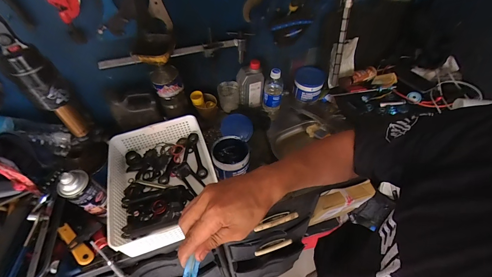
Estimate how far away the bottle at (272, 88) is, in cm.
83.4
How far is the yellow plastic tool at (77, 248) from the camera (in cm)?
58.0
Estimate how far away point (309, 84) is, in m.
0.86
